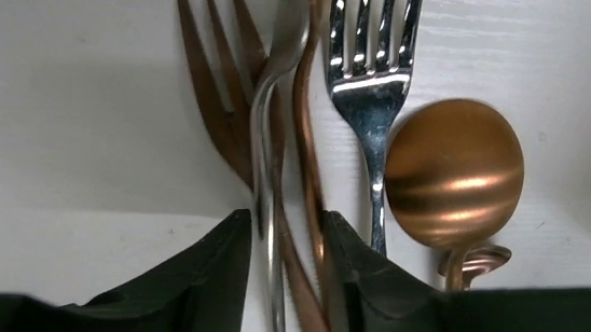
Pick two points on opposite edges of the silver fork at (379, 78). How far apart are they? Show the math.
Actual size ≈ 2.6 cm
Edge pixels: (328, 70), (410, 83)
Size in the image = √((410 − 328)² + (83 − 70)²) = 83 px
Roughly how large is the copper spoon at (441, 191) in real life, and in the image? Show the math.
Actual size ≈ 5.2 cm
Edge pixels: (411, 236), (497, 112)
Size in the image = √((497 − 411)² + (236 − 112)²) = 151 px
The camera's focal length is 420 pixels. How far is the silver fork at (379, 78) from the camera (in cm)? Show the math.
Depth = focal length × actual size / size in the image = 420 × 2.6 / 83 = 13.2 cm
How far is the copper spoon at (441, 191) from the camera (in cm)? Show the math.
Depth = focal length × actual size / size in the image = 420 × 5.2 / 151 = 14.5 cm
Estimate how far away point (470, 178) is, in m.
0.148
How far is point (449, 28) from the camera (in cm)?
12.5
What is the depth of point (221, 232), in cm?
11.7
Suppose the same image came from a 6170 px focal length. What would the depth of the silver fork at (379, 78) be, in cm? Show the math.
Depth = focal length × actual size / size in the image = 6170 × 2.6 / 83 = 193.3 cm
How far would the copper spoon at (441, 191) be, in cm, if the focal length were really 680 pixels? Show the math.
Depth = focal length × actual size / size in the image = 680 × 5.2 / 151 = 23.4 cm
